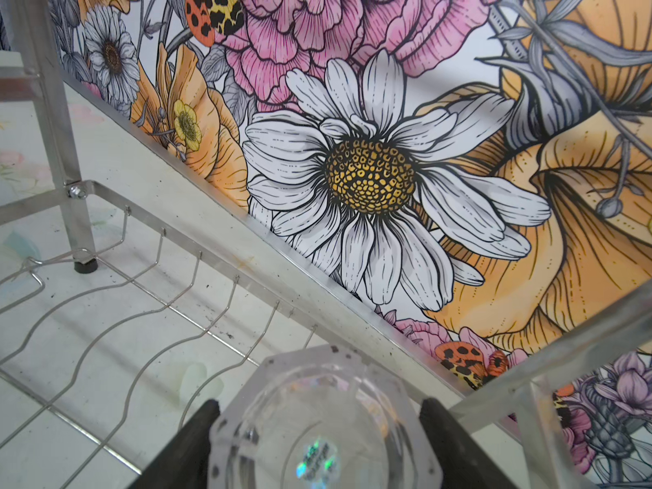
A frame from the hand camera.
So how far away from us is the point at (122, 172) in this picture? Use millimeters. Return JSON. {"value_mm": 348}
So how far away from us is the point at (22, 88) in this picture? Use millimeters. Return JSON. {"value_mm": 156}
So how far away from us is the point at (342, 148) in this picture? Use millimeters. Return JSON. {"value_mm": 312}
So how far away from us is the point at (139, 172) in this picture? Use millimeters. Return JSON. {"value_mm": 360}
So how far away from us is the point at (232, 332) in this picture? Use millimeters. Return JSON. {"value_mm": 254}
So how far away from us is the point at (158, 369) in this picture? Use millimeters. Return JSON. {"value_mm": 208}
